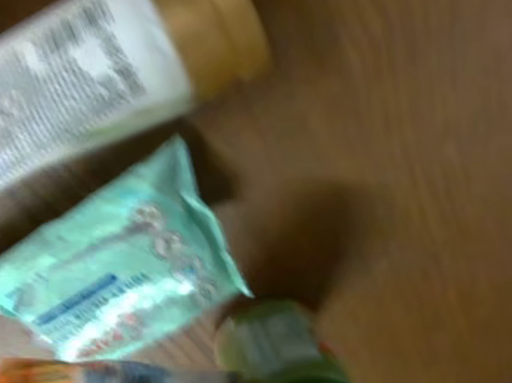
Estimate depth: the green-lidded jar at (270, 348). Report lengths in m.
Roughly 0.261 m
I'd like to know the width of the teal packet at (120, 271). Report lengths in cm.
Roughly 9.9 cm
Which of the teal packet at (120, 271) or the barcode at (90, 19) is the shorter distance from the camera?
The barcode
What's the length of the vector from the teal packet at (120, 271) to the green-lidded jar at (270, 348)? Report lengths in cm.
Roughly 10.2 cm
